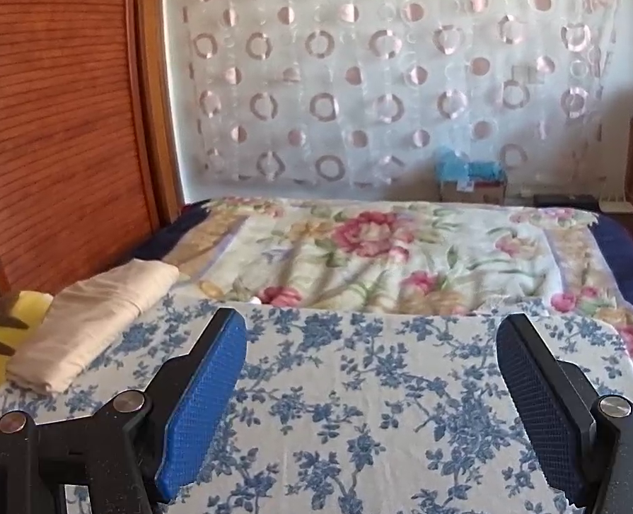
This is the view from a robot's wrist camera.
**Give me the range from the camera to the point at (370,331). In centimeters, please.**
Maybe 47.6 cm.

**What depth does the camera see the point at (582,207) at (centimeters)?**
Roughly 183.5 cm from the viewpoint.

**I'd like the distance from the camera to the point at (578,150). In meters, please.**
Roughly 1.802 m.

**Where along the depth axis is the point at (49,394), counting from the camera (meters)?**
That's 0.401 m.

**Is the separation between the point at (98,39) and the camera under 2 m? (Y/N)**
Y

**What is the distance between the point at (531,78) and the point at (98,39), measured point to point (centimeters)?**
Around 180.6 cm, point to point.

